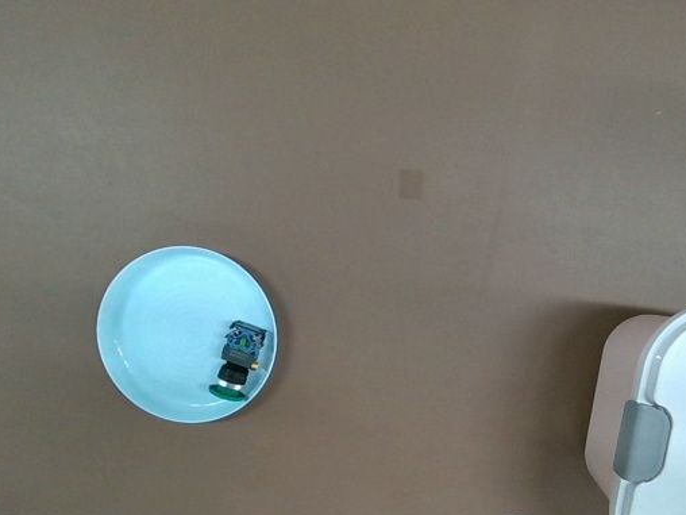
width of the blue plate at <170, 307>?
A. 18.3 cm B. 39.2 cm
A
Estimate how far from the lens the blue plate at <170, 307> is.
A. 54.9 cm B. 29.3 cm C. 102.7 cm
A
